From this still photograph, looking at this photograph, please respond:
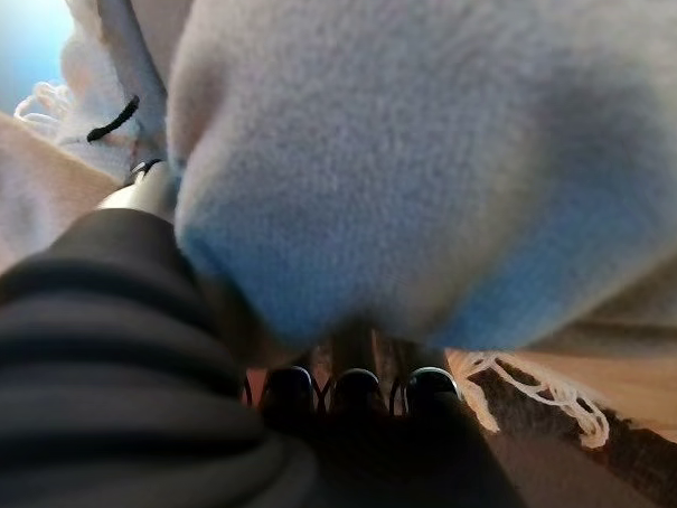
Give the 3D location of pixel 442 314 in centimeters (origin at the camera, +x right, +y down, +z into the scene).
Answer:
(1.9, 1.1, 6.8)

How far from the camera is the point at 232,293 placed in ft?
0.22

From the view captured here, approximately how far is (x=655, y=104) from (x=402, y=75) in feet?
0.10

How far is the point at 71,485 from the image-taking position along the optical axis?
0.04 m

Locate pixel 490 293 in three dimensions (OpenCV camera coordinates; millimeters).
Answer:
(27, 7, 65)

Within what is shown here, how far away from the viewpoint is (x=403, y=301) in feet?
0.21

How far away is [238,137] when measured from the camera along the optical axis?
52 millimetres

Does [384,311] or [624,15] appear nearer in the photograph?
[624,15]

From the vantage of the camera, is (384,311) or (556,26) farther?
(384,311)

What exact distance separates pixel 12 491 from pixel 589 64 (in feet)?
0.26

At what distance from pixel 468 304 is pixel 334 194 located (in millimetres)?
34

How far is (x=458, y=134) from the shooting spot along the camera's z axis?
4.8cm

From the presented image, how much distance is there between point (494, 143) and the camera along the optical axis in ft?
0.16

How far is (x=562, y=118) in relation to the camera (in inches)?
1.86

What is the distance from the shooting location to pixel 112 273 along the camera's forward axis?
4.7 cm

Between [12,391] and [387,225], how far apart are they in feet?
0.17

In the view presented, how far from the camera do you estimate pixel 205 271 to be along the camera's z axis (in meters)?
0.06

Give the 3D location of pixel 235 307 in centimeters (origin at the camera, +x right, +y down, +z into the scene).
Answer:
(-2.1, 1.0, 6.8)

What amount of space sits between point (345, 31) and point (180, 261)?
1.75 inches

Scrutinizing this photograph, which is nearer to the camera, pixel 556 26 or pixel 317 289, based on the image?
pixel 556 26
